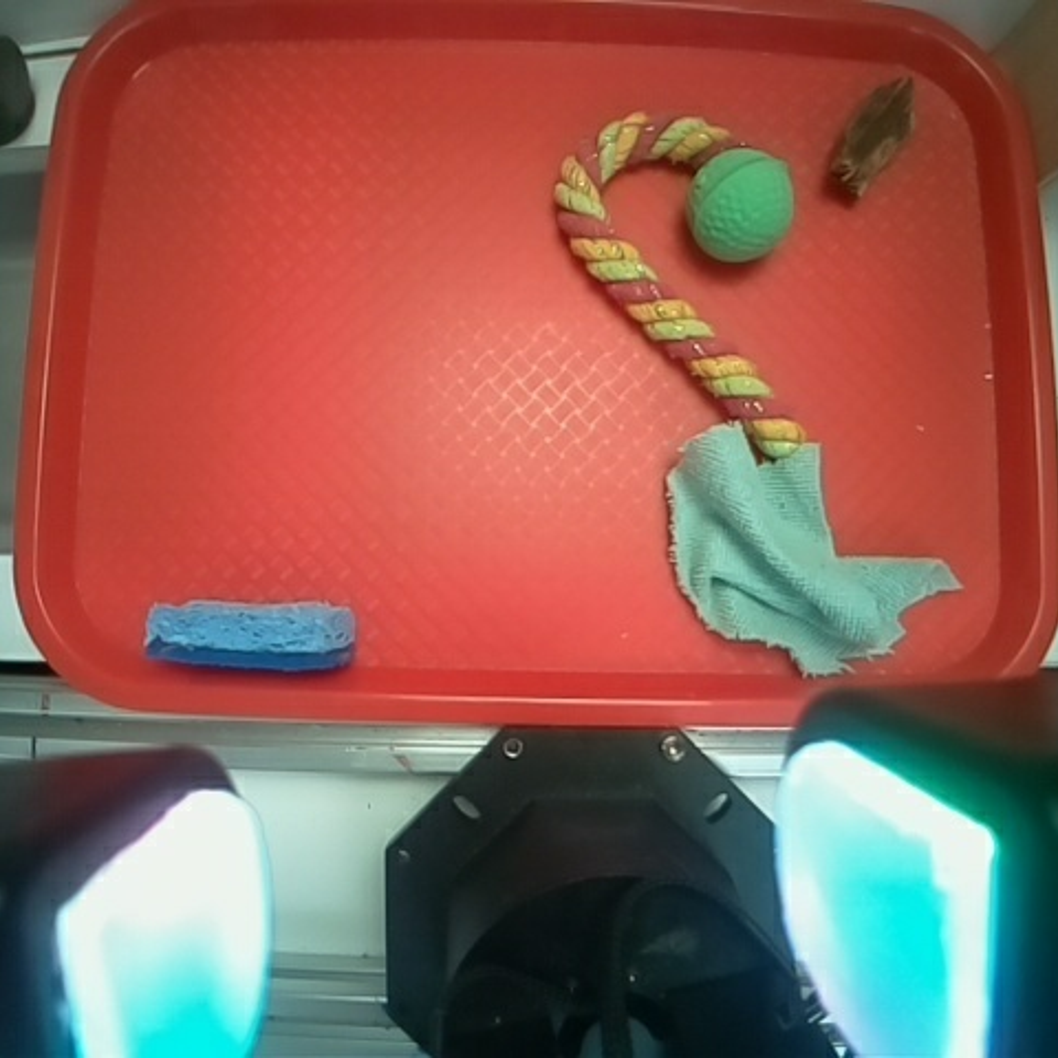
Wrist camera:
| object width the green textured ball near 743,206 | 4.1 centimetres |
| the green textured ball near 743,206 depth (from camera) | 26.6 centimetres |
